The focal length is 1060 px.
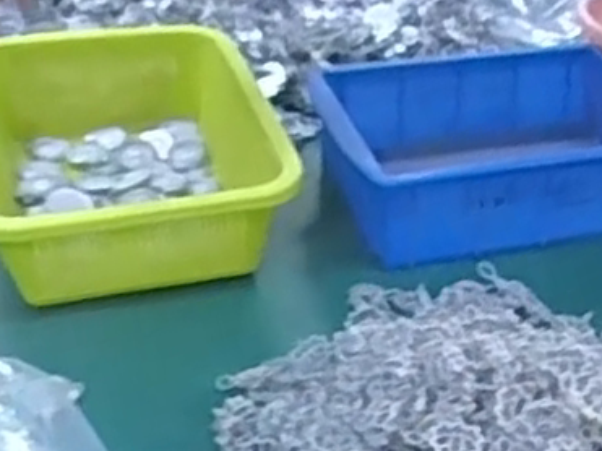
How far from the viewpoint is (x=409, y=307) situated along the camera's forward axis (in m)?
0.63

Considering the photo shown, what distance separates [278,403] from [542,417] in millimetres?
144

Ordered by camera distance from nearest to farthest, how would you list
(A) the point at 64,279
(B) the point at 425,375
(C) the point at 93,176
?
(B) the point at 425,375 → (A) the point at 64,279 → (C) the point at 93,176

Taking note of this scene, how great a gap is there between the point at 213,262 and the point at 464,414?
23.5 centimetres

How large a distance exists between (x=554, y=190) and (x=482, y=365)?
0.22 m

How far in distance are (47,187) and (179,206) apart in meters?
0.14

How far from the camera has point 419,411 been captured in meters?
0.48

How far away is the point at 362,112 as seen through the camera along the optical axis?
0.80 metres

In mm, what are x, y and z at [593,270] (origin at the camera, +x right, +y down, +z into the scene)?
(200, 30, 713)

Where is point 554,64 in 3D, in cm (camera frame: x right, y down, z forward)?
(19.8, -12.7, 82.0)

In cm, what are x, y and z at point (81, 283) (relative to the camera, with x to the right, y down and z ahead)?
(-12.6, 3.4, 64.4)

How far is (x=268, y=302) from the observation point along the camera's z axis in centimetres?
67.1

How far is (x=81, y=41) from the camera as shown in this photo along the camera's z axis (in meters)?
0.86

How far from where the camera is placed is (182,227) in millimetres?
650

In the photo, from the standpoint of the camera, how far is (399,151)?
82.2 cm

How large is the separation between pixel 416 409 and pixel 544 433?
0.197 ft

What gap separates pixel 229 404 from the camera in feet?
1.80

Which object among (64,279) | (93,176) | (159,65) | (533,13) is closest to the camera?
(64,279)

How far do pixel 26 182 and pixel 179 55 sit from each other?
0.16m

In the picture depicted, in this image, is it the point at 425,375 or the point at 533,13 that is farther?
the point at 533,13

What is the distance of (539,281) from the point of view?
2.339ft

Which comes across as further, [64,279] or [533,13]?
[533,13]

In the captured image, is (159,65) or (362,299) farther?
(159,65)
